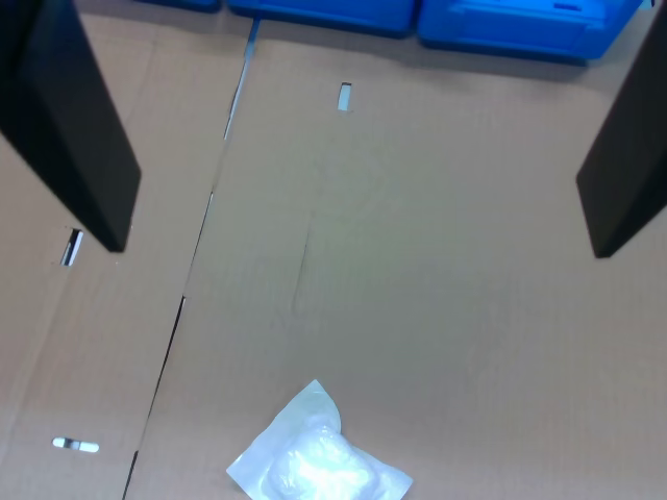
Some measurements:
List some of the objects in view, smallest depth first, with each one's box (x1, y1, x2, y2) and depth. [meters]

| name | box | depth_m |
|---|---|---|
| white plastic packet | [227, 380, 412, 500] | 0.352 |
| blue plastic bin | [418, 0, 642, 59] | 0.487 |

